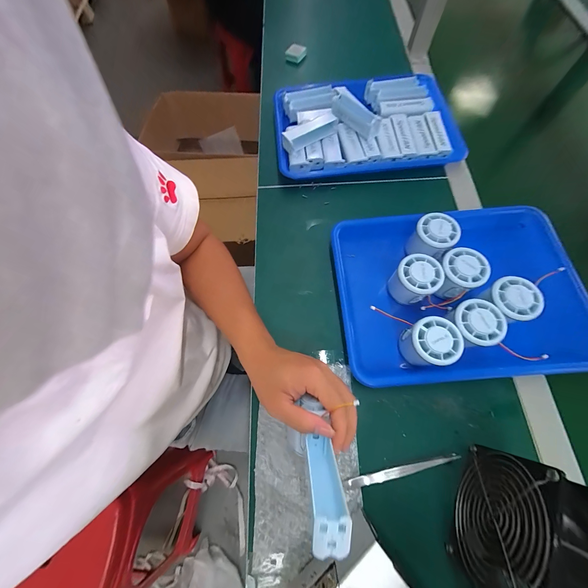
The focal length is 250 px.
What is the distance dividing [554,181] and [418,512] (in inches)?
37.28

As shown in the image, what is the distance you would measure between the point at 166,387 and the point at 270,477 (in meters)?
0.17

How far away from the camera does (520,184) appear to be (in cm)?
78.4

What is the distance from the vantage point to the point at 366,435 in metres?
0.33

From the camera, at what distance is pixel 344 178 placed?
18.33 inches

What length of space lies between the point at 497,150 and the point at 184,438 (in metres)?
1.18

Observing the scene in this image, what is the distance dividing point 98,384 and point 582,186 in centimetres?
114.4

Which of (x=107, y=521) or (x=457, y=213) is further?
(x=107, y=521)

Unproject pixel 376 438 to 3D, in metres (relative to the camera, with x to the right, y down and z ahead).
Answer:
(0.105, 0.183, 0.321)

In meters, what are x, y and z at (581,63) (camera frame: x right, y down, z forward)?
(0.755, -0.605, 0.667)

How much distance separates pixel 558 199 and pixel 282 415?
39.69 inches

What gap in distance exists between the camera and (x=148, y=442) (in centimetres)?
29.6

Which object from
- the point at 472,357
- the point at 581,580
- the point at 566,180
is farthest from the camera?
the point at 566,180

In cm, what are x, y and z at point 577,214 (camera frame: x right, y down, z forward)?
(81.5, -22.8, 72.9)

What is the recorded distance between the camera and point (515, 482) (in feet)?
0.76

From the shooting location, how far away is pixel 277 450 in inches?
12.32

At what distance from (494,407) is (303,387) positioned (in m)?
0.26

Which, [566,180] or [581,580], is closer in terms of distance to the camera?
[581,580]

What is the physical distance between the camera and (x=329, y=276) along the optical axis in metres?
0.40

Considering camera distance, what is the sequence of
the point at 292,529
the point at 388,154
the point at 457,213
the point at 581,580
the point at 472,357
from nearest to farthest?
the point at 581,580
the point at 292,529
the point at 472,357
the point at 457,213
the point at 388,154

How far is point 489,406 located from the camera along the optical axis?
32.7cm

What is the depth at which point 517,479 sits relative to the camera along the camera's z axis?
231 mm

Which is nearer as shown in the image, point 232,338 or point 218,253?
point 232,338
